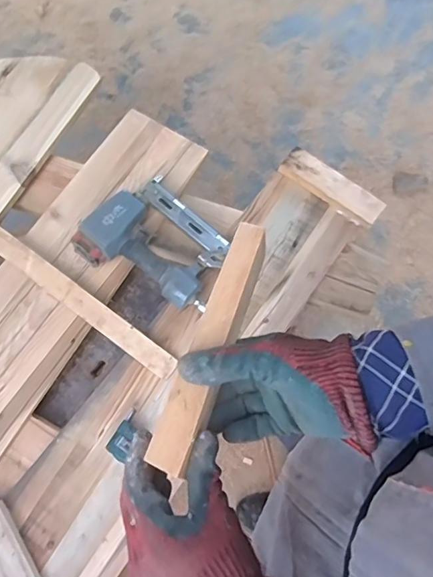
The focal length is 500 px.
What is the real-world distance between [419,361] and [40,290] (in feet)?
2.494

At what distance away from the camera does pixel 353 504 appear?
403 mm

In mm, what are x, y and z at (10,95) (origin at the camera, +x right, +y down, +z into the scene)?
(-447, -418, 1050)

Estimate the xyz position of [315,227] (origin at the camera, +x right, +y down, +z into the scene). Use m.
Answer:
(0.192, -0.118, 0.988)

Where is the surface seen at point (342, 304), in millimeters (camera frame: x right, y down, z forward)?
(240, 32, 974)

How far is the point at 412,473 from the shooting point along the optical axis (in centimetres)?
33.1

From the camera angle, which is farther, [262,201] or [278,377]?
[262,201]

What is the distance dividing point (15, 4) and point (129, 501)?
6.725 feet

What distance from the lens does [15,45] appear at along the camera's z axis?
1817 mm

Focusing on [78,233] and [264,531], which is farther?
[78,233]

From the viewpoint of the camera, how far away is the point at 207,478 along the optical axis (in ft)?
1.289

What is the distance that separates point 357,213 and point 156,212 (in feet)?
1.283

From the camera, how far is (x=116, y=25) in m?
1.815

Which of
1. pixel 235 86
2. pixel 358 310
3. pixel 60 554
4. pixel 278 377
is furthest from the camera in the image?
pixel 235 86

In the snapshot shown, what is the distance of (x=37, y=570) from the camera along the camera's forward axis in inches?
32.23

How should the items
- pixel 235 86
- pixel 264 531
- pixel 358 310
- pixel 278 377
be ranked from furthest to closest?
1. pixel 235 86
2. pixel 358 310
3. pixel 264 531
4. pixel 278 377

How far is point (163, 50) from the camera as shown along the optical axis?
68.99 inches

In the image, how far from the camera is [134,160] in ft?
3.384

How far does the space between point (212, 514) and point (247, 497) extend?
107.8 cm

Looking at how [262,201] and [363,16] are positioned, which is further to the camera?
[363,16]

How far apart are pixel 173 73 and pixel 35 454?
1.364 meters

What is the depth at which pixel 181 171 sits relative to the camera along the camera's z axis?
102.6 centimetres

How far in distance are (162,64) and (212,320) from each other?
155.7 cm
